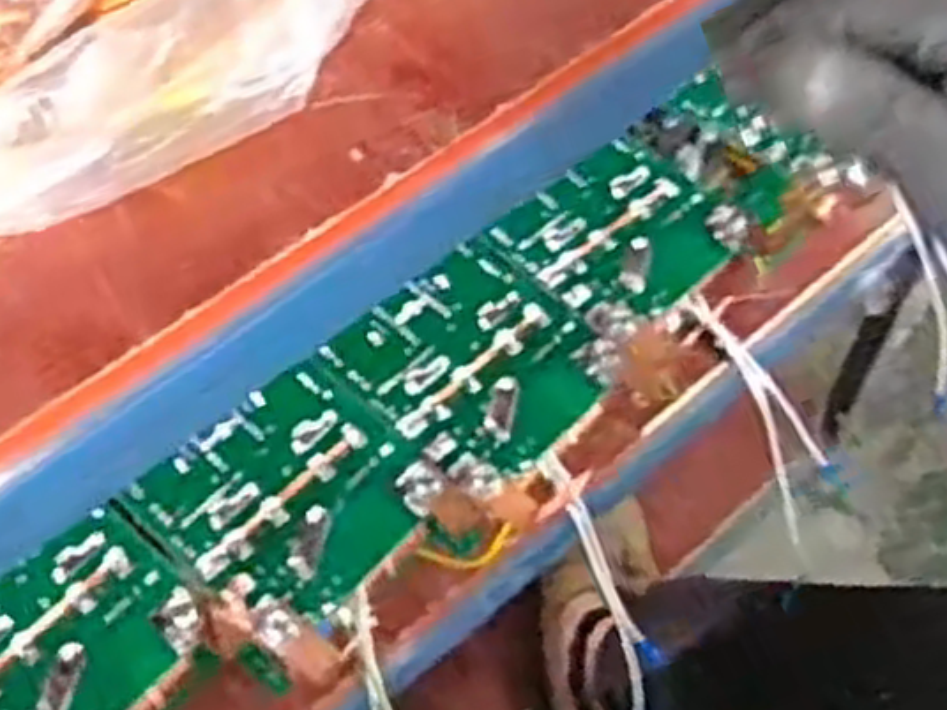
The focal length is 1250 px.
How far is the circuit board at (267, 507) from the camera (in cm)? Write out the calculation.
Opposite edges: (368, 407), (202, 582)
Physical span ≈ 12.4 cm
Span in the image = √((368 - 202)² + (582 - 407)²) = 241 px
Distance = focal length · physical span / span in the image = 1250 · 12.4 / 241 = 64.3 cm
